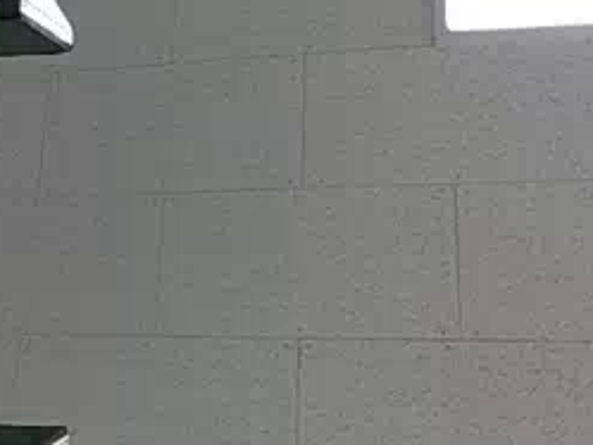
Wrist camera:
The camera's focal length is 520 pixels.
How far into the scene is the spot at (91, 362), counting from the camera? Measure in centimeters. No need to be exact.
Roughly 104 cm.
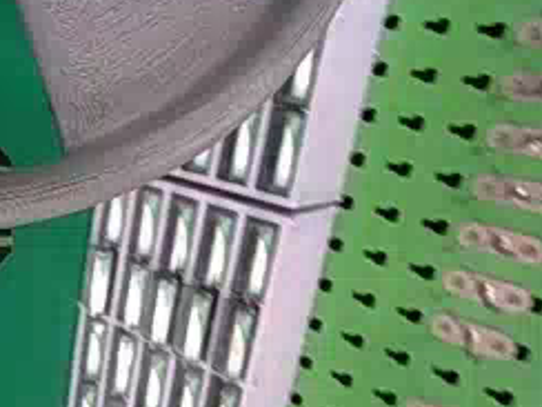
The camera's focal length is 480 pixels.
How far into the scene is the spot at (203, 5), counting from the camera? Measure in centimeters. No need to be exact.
Roughly 15 cm.
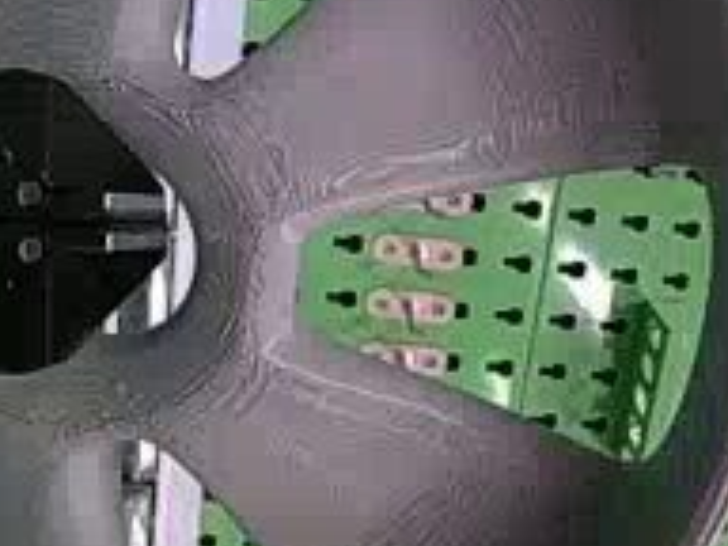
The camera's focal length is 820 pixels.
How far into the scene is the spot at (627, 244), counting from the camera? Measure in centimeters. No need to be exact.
Roughly 71 cm.
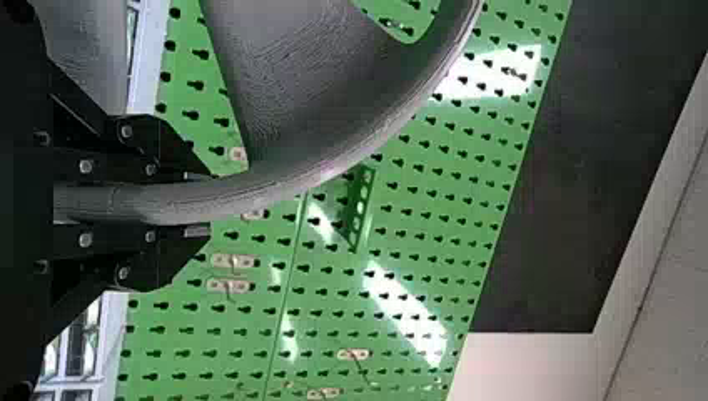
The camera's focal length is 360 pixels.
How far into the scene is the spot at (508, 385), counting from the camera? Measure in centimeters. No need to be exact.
Roughly 118 cm.
